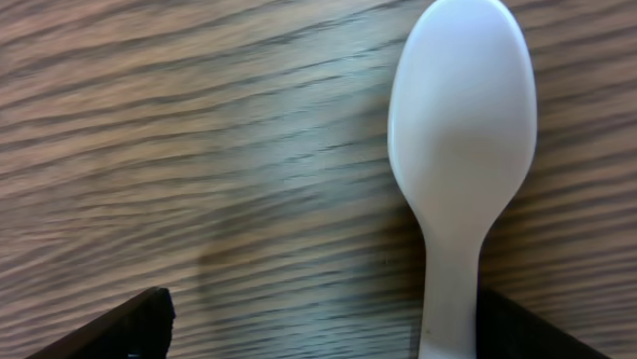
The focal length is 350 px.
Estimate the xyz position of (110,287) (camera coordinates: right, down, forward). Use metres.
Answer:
(-0.072, 0.037, 0.119)

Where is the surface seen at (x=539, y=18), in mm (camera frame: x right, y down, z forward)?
(52, -38, 82)

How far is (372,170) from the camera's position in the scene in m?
0.095

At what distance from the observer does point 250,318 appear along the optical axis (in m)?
0.111

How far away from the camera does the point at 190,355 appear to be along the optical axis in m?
0.118

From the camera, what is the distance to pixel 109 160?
0.359 feet

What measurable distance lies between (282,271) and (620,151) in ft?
0.305

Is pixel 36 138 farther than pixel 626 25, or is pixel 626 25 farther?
pixel 36 138

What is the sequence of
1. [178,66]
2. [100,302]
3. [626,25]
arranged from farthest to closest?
1. [100,302]
2. [178,66]
3. [626,25]

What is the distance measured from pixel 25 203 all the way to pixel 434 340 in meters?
0.140

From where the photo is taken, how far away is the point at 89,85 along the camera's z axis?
0.347 ft

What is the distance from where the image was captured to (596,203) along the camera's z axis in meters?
0.087

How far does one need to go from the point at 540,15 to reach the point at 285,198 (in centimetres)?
7.8

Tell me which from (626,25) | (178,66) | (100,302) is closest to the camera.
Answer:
(626,25)

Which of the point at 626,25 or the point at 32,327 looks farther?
the point at 32,327

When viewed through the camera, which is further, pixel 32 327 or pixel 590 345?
pixel 32 327

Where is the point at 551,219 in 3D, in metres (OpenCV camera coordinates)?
(0.060, 0.010, 0.089)

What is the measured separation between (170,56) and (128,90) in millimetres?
17

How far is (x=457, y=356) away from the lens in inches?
3.70

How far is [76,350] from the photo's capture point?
2.38 inches

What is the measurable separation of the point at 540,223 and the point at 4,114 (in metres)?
0.166

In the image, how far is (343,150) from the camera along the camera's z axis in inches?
3.77

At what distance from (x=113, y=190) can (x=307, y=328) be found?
76 mm
